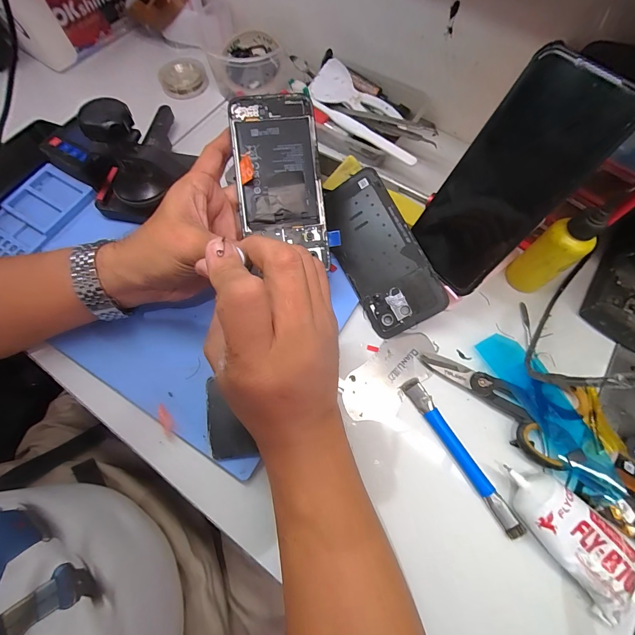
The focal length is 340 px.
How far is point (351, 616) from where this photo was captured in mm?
193

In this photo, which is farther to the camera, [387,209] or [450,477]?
[387,209]

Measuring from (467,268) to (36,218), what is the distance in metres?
0.43

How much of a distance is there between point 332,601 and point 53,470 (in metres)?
0.40

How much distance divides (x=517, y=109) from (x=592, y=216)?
100 millimetres

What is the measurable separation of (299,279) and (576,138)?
207 mm

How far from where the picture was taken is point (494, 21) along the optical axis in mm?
309

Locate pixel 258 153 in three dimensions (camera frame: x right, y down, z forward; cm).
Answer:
(-5.1, -14.2, 29.1)

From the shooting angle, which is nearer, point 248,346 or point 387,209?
point 248,346

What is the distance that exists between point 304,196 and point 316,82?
213 millimetres

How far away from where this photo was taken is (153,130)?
38.5 cm

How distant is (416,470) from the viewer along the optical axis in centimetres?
28.3

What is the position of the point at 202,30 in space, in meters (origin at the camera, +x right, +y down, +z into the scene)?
(-0.152, -0.380, 0.445)

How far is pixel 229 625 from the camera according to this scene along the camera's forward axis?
35.8 centimetres

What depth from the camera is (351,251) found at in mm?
331

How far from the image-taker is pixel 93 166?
13.61 inches

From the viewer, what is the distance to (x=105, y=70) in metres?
0.48

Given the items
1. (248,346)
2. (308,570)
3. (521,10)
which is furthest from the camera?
(521,10)

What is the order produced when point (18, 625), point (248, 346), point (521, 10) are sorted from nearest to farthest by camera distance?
1. point (248, 346)
2. point (18, 625)
3. point (521, 10)

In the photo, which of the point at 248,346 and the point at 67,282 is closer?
the point at 248,346

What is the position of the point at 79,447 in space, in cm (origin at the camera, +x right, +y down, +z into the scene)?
(-31.5, 17.2, 44.4)

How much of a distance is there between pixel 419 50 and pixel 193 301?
1.200 ft

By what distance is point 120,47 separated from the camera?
1.614 ft
